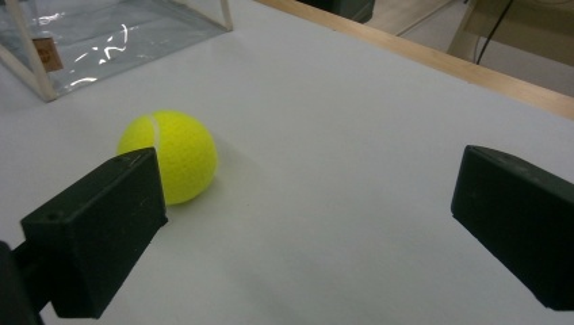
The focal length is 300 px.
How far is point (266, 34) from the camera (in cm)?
42.3
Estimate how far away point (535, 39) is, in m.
1.08
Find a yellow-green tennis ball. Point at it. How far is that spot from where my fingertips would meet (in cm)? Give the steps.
Where the fingertips would meet: pixel (309, 179), depth ≈ 11.2 cm
Yellow-green tennis ball: pixel (165, 130), depth ≈ 18.8 cm
Ahead = object depth - fingertip depth = 18.8 - 11.2 = 7.6 cm
Right of the fingertips ≈ -8.6 cm
Down from the fingertips ≈ -2.7 cm
Distance = √(ahead² + right² + down²) = √(7.6² + (-8.6)² + (-2.7)²) = 11.8 cm
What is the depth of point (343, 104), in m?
0.32
